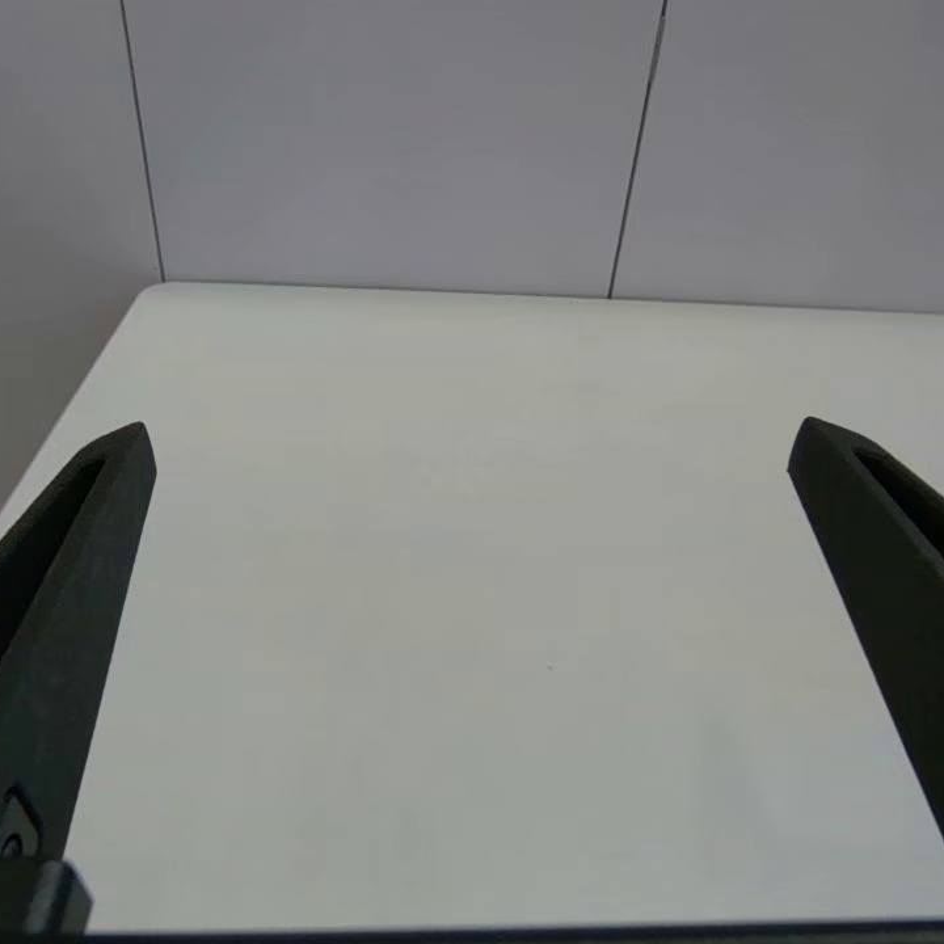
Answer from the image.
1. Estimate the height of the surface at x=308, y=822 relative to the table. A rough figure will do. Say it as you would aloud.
zero centimetres
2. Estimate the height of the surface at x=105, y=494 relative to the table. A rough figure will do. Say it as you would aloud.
twenty-six centimetres
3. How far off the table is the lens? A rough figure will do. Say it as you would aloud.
thirty-three centimetres
